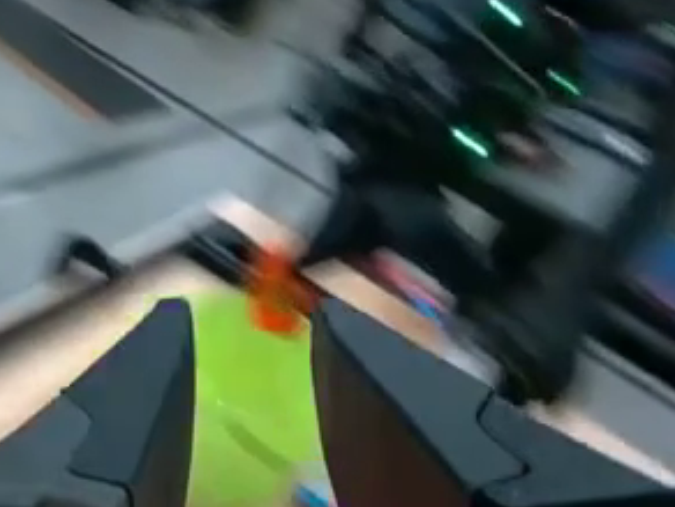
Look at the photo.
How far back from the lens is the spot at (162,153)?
294.3cm

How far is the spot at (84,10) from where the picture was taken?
396.7cm

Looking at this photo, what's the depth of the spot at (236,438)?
52.6cm

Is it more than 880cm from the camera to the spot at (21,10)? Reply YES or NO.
NO

